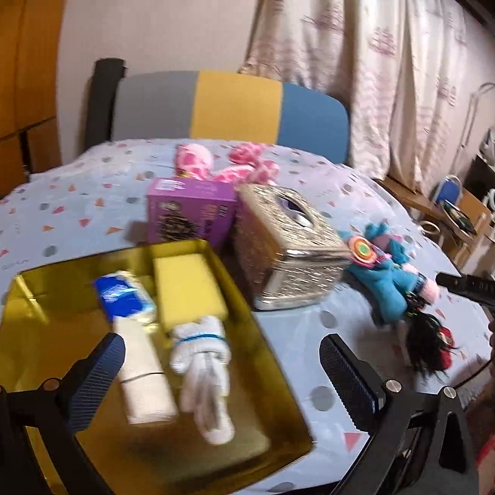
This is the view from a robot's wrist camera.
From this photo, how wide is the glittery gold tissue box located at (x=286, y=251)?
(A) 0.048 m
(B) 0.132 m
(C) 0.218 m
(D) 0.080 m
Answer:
(B) 0.132 m
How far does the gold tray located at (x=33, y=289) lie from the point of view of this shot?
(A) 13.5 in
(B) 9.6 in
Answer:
(B) 9.6 in
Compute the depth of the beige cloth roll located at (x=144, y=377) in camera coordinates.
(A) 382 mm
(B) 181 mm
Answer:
(B) 181 mm
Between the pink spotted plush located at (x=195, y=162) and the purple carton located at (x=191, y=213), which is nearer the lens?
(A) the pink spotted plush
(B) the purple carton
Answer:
(B) the purple carton
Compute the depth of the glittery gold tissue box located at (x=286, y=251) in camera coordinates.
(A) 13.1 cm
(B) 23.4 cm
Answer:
(B) 23.4 cm
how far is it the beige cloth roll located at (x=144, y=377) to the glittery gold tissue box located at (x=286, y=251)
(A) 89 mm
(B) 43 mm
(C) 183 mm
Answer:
(C) 183 mm
